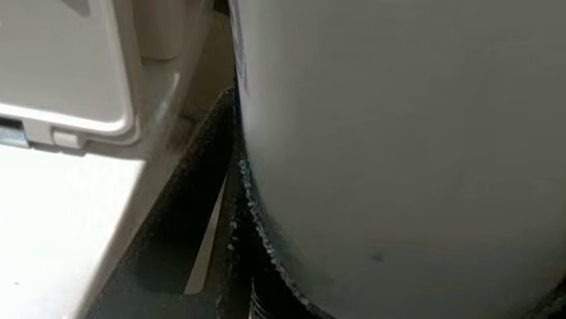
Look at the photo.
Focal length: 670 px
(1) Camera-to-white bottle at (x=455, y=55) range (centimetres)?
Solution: 5.2 centimetres
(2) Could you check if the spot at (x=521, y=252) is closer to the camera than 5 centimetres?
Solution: no
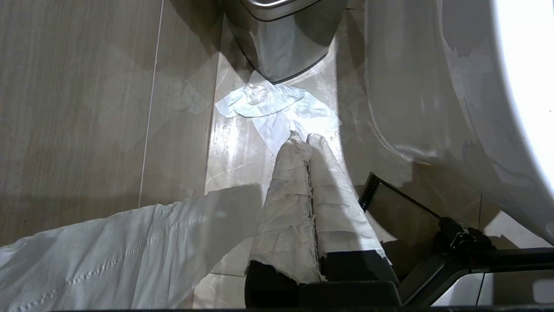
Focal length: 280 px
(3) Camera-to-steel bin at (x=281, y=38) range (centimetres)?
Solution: 42.1 centimetres
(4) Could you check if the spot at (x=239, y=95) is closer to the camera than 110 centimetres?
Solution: yes
